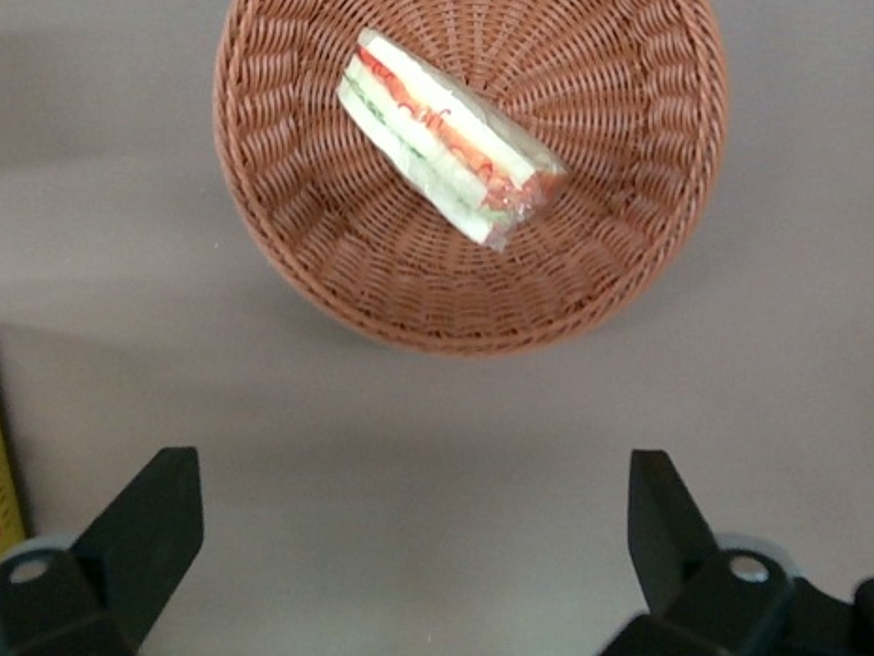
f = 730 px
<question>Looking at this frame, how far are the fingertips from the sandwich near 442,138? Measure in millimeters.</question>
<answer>The sandwich near 442,138 is 232 mm away.</answer>
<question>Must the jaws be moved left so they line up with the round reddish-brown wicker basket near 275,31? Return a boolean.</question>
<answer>true</answer>
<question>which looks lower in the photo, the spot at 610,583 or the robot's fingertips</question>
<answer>In the photo, the spot at 610,583 appears lower than the robot's fingertips.</answer>
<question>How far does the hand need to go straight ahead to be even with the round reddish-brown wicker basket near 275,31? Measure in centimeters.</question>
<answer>Approx. 28.3 cm.</answer>
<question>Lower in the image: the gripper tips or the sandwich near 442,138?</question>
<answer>The gripper tips are lower in the image.</answer>
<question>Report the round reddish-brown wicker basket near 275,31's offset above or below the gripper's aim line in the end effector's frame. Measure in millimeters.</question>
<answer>Shift 120 mm up.</answer>
